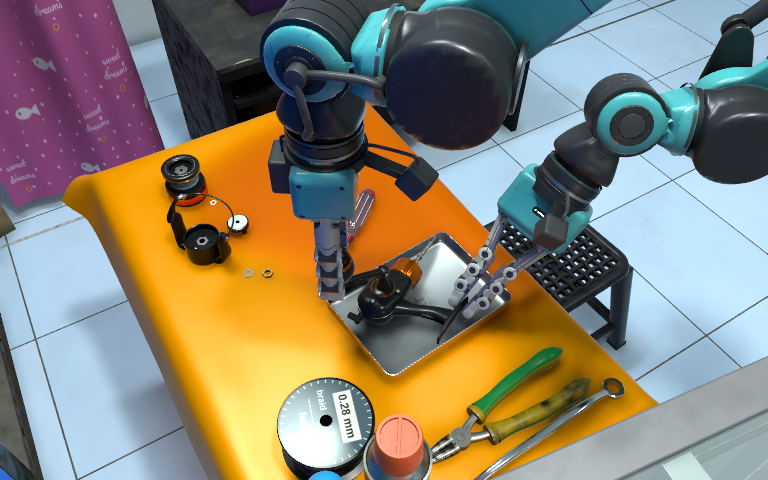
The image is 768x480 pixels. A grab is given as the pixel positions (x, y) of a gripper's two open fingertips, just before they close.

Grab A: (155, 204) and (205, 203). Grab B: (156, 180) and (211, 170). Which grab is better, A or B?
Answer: B

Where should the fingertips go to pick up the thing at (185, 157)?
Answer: [[159, 190], [211, 177]]

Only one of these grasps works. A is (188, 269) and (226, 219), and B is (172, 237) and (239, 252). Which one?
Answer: A

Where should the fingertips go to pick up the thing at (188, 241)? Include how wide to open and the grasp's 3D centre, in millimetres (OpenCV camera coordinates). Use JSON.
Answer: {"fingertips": [[175, 265], [234, 224]], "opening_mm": 90, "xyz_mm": [-219, 6, 795]}

